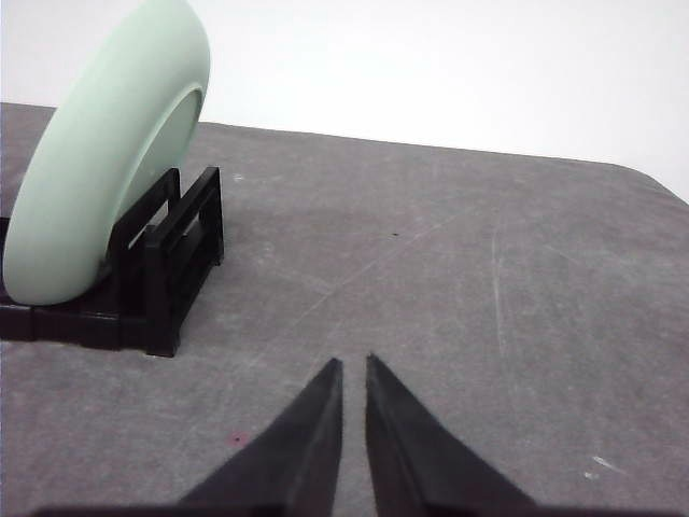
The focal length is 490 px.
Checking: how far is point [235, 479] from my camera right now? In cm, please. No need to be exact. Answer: I'd estimate 7 centimeters.
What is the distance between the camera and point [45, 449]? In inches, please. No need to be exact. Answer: Estimated at 9 inches.
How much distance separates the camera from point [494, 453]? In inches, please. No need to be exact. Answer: 10 inches or so.
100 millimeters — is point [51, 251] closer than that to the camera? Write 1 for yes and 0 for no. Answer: 0
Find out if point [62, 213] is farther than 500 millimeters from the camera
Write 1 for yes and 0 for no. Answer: 0
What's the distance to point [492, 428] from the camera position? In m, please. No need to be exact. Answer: It's 0.27 meters away.
